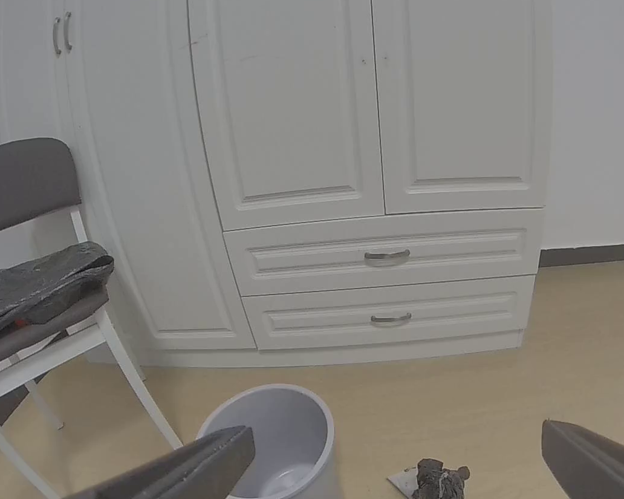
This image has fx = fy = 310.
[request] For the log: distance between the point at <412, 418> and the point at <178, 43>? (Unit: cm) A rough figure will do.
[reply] Looks like 102 cm.
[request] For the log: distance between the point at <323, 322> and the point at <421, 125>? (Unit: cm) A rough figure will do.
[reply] Looks like 55 cm.
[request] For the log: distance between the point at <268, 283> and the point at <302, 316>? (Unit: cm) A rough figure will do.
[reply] Looks like 13 cm.
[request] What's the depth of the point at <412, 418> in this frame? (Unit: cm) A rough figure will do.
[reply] Depth: 66 cm.
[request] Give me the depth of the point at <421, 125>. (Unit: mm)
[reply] Depth: 617 mm.
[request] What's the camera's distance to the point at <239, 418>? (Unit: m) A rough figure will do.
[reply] Depth: 0.53 m.
